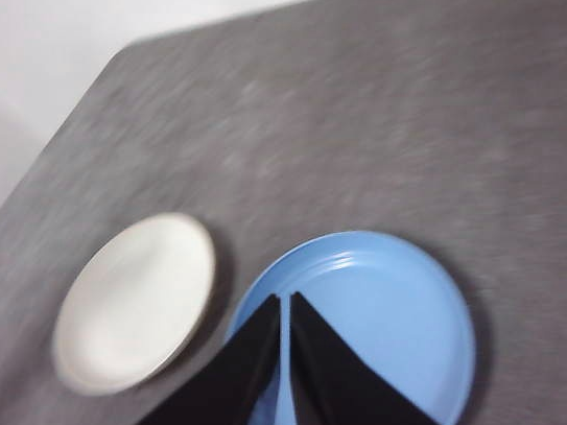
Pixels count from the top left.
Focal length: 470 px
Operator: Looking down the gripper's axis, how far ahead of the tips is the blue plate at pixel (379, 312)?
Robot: 0.217 meters
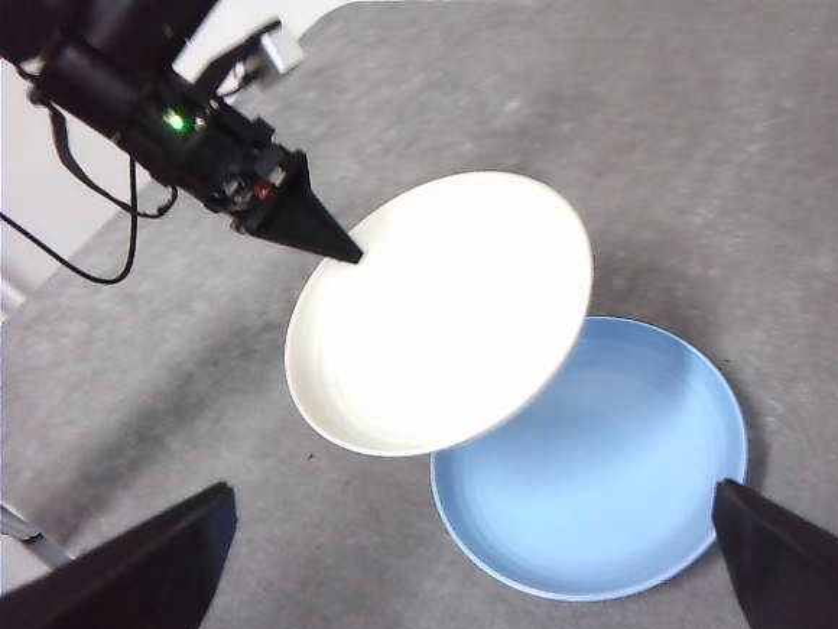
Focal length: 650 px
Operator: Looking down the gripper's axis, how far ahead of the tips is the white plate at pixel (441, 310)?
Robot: 0.283 meters
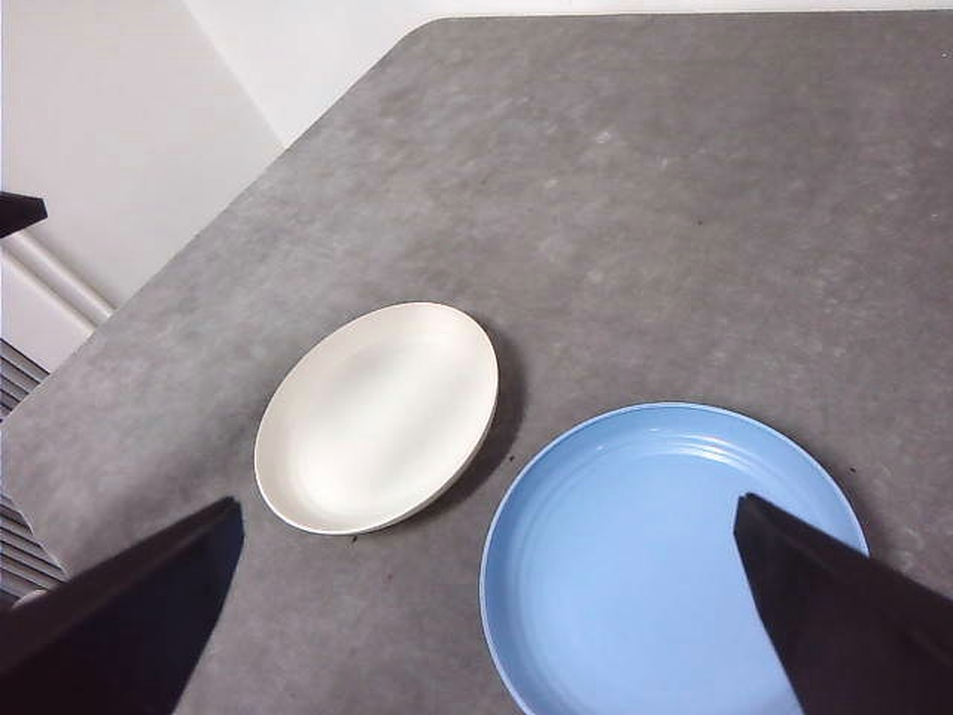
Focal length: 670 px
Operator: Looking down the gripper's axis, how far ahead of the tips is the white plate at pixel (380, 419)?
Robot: 0.360 meters
